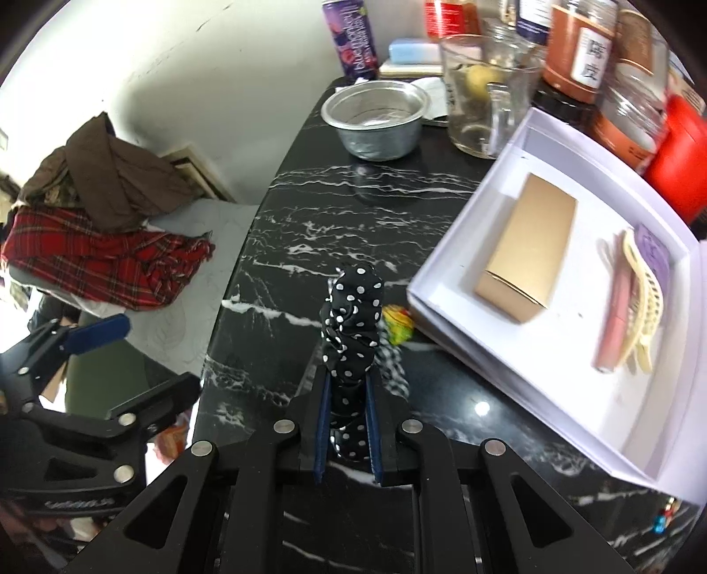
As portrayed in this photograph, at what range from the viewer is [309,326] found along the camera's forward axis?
0.199 m

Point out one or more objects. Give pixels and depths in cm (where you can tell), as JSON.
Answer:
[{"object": "metal bowl", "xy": [376, 118], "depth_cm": 24.6}, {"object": "purple can", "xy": [353, 39]}, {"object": "open white box", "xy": [446, 274]}, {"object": "gold carton", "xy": [525, 251], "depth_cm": 13.7}, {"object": "glass mug", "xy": [481, 92]}, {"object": "pink tube", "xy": [614, 322]}]

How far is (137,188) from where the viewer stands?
48.7 cm

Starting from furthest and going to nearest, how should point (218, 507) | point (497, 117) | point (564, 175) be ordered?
point (564, 175) → point (497, 117) → point (218, 507)

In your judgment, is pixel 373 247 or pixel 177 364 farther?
pixel 177 364

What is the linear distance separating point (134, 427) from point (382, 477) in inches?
3.68

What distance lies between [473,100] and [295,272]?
0.671 feet

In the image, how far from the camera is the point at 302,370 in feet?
0.619

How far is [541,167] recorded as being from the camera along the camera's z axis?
7.56 inches

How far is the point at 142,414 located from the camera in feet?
0.270

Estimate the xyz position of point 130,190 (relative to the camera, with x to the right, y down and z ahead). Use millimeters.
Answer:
(-545, -277, 475)

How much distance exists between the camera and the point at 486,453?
0.202ft

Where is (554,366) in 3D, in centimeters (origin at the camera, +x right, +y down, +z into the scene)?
(14.1, 4.5, 14.3)

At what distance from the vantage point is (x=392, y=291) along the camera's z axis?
193mm

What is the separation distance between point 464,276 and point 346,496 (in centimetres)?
17.4

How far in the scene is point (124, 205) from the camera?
470 mm

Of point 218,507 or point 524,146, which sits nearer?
point 218,507

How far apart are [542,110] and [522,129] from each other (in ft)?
0.149
